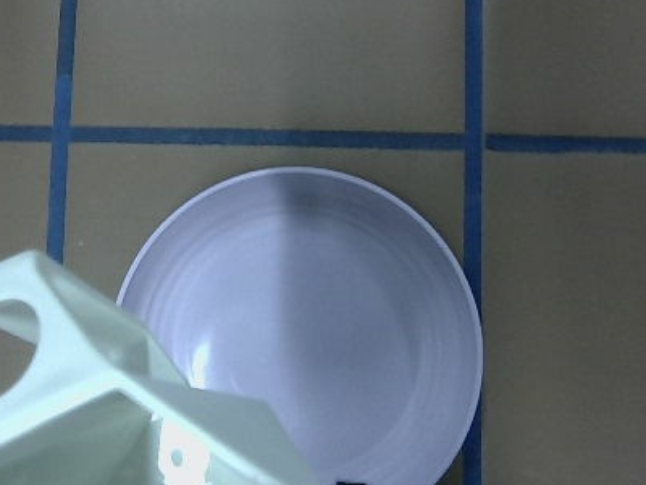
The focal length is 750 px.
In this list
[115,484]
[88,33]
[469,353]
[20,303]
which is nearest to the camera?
[20,303]

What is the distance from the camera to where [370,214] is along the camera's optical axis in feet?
1.357

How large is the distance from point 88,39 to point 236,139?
4.18 inches

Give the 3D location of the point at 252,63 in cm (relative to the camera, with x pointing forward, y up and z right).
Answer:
(43.4, 10.4, -4.1)

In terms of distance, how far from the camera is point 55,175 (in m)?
0.425

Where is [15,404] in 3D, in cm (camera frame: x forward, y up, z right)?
(15.5, -3.5, -6.5)

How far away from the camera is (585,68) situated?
0.440m

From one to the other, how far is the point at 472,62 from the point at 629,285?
0.154 m

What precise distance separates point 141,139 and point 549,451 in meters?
0.290

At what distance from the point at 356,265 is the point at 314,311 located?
3.5 cm

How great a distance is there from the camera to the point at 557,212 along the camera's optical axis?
0.433 metres

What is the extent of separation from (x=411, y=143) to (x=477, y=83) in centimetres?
5.2

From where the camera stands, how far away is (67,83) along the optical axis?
42.9cm

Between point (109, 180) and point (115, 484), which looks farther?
point (109, 180)

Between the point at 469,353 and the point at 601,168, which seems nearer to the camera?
the point at 469,353

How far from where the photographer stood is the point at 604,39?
1.450 ft

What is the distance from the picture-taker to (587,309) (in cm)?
42.9

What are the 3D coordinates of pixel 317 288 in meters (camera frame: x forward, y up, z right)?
(0.420, -0.026, -0.003)

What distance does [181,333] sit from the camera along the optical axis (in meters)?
0.414

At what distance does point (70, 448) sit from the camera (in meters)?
0.174

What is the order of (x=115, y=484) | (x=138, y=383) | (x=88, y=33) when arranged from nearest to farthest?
(x=138, y=383) → (x=115, y=484) → (x=88, y=33)

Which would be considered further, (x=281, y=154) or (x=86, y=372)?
(x=281, y=154)

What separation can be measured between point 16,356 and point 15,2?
0.208 m
